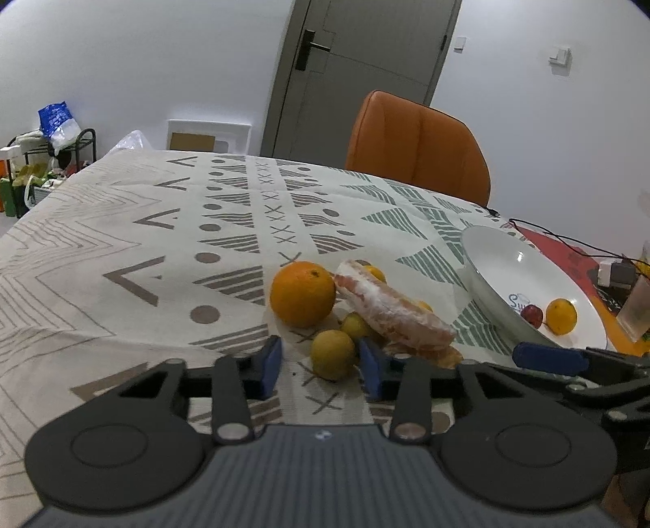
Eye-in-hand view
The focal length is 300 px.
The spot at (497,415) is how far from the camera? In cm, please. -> 5.7 centimeters.
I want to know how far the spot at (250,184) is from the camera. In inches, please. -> 13.5 inches.
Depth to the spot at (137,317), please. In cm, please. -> 15.6 centimeters.
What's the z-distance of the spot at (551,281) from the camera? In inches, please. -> 12.0 inches.
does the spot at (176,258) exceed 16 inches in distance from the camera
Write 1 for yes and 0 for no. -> 0
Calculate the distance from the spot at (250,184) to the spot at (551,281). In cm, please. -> 39.7 centimeters.
